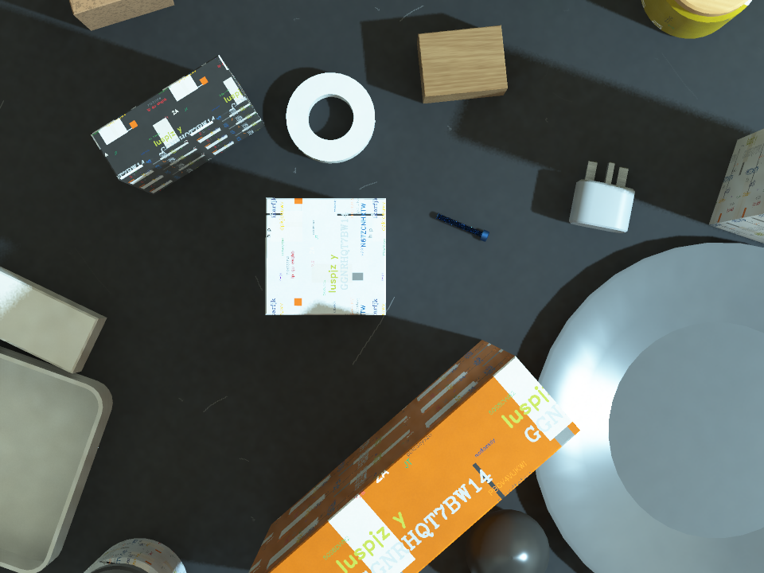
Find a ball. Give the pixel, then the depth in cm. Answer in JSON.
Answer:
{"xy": [507, 544], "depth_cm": 118.7}

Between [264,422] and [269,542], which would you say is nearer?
[269,542]

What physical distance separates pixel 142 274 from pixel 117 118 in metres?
0.190

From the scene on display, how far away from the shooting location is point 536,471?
4.009ft

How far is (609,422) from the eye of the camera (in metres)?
1.239

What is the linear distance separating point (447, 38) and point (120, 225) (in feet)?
0.866

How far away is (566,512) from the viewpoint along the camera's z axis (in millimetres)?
1224

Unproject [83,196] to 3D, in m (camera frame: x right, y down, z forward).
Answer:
(-0.209, -0.063, 1.244)

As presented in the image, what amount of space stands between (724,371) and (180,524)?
0.397m

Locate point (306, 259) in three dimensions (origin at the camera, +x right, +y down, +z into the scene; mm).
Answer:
(-44, -16, 1041)

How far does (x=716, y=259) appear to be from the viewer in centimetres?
122.5

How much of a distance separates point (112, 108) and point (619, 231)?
14.36 inches

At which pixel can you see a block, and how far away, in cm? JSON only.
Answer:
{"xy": [461, 64], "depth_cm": 119.9}

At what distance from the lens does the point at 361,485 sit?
3.144ft

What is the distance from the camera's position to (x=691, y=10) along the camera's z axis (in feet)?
3.776

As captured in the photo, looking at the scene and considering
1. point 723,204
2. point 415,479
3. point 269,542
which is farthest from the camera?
point 723,204

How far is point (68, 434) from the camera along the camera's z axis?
1.240 meters

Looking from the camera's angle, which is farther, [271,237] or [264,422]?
[264,422]

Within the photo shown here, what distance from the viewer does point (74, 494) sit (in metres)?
1.206
